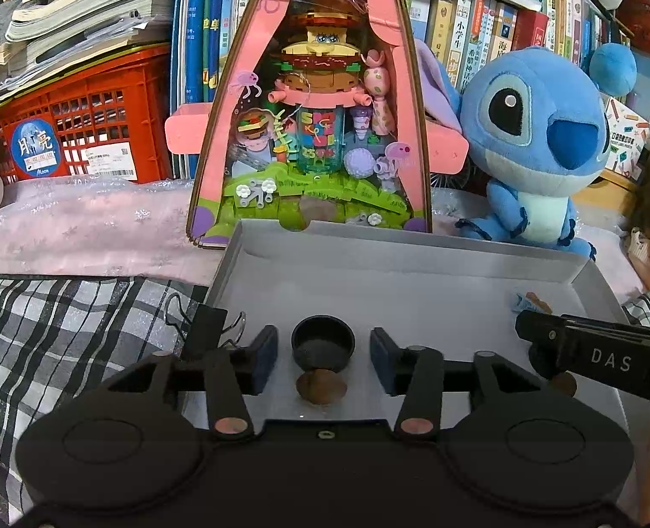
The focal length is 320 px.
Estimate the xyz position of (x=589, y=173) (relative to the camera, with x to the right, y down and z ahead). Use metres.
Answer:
(0.209, -0.071, 0.177)

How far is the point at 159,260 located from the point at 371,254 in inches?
5.93

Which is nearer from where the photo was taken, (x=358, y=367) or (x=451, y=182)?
(x=358, y=367)

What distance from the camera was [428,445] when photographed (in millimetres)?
53

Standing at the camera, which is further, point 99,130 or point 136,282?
point 99,130

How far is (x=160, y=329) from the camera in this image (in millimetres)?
164

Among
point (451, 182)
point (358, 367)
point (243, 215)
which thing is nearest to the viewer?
point (358, 367)

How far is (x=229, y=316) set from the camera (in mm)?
170

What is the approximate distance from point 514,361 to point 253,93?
0.233m

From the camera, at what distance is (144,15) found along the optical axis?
16.4 cm

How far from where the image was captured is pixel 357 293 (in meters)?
0.199

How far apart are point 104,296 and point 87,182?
0.565ft

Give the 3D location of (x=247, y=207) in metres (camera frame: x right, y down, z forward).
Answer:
(-0.054, -0.039, 0.213)

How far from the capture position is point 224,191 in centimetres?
20.8

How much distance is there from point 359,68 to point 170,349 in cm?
19.8

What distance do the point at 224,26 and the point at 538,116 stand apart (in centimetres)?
25.9

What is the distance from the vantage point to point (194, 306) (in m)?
0.184

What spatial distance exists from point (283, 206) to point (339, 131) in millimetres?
63

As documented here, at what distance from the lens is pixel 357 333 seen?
17.8 centimetres

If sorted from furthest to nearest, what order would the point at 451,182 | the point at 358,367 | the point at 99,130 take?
the point at 451,182
the point at 99,130
the point at 358,367

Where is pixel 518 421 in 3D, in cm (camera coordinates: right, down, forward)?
(4.2, 3.5, 5.3)

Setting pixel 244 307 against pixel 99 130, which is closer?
pixel 244 307

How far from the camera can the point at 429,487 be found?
0.042 meters
